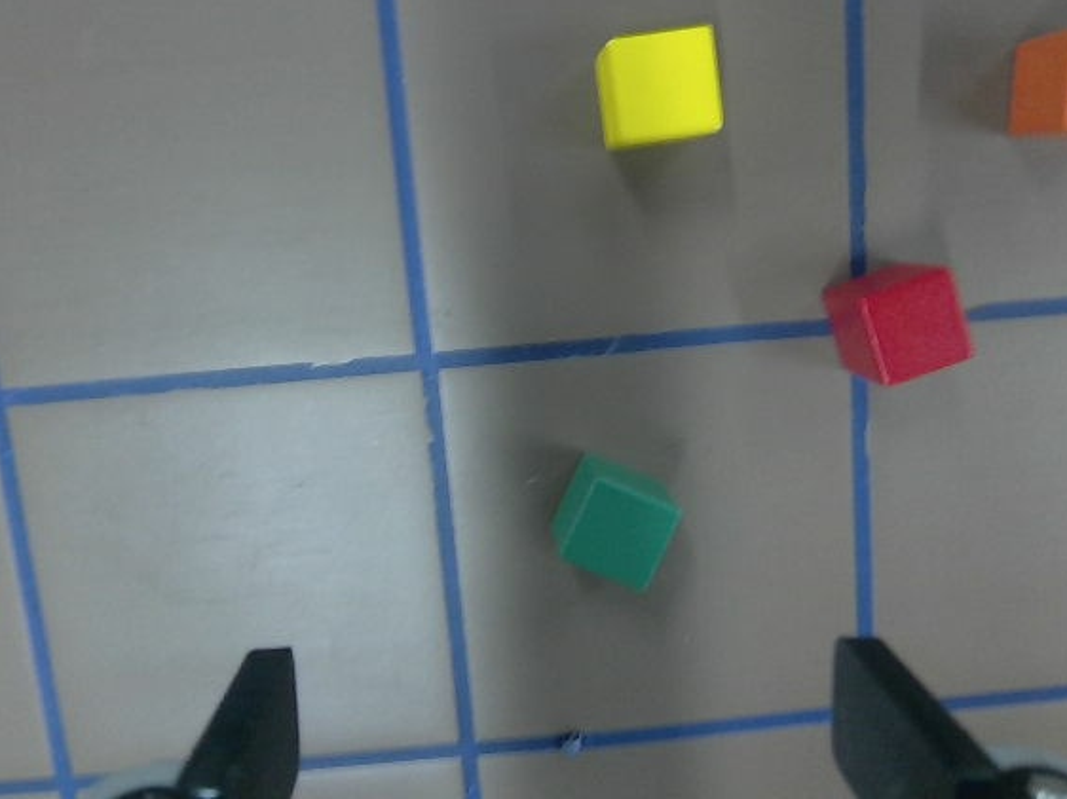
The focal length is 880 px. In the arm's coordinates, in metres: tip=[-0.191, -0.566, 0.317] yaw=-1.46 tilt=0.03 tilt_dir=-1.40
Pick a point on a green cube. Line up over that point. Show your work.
Green cube: pixel (617, 515)
Spot straight below the gripper: (497, 384)
Gap right in the image ≈ 0.060 m
Gap up in the image ≈ -0.062 m
Image right, in the arm's axes = (cos(yaw), sin(yaw)) = (cos(-1.46), sin(-1.46)) = (0.111, -0.994)
Image up, in the arm's axes = (-sin(yaw), cos(yaw)) = (0.994, 0.111)
Move = gap right * image right + gap up * image up = 0.060 * (0.111, -0.994) + (-0.062) * (0.994, 0.111) = (-0.055, -0.067) m
Target = tip + move = (-0.191, -0.566) + (-0.055, -0.067) = (-0.246, -0.633) m
Distance to move = sqrt((-0.055)^2 + (-0.067)^2) = 0.087 m
Lined up before moving (within 0.02 m)? 0.087 >= 0.02, so no
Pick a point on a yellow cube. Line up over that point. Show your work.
Yellow cube: pixel (659, 78)
Spot straight below the gripper: (497, 384)
Gap right in the image ≈ 0.078 m
Gap up in the image ≈ 0.153 m
Image right, in the arm's axes = (cos(yaw), sin(yaw)) = (cos(-1.46), sin(-1.46)) = (0.111, -0.994)
Image up, in the arm's axes = (-sin(yaw), cos(yaw)) = (0.994, 0.111)
Move = gap right * image right + gap up * image up = 0.078 * (0.111, -0.994) + 0.153 * (0.994, 0.111) = (0.161, -0.061) m
Target = tip + move = (-0.191, -0.566) + (0.161, -0.061) = (-0.030, -0.627) m
Distance to move = sqrt(0.161^2 + (-0.061)^2) = 0.172 m
Lined up before moving (within 0.02 m)? 0.172 >= 0.02, so no
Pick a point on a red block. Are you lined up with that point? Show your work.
Red block: pixel (898, 325)
Spot straight below the gripper: (497, 384)
Gap right in the image ≈ 0.200 m
Gap up in the image ≈ 0.033 m
Image right, in the arm's axes = (cos(yaw), sin(yaw)) = (cos(-1.46), sin(-1.46)) = (0.111, -0.994)
Image up, in the arm's axes = (-sin(yaw), cos(yaw)) = (0.994, 0.111)
Move = gap right * image right + gap up * image up = 0.200 * (0.111, -0.994) + 0.033 * (0.994, 0.111) = (0.055, -0.195) m
Target = tip + move = (-0.191, -0.566) + (0.055, -0.195) = (-0.136, -0.761) m
Distance to move = sqrt(0.055^2 + (-0.195)^2) = 0.203 m
Lined up (within 0.02 m)? 0.203 >= 0.02, so no
